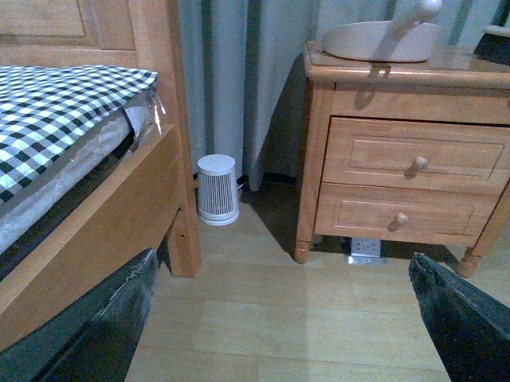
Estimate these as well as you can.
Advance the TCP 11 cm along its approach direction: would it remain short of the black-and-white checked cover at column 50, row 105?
Yes
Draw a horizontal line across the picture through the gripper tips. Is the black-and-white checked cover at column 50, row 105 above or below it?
Above
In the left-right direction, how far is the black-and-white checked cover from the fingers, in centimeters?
Left: 22.1 cm
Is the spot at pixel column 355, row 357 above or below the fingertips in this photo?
Below
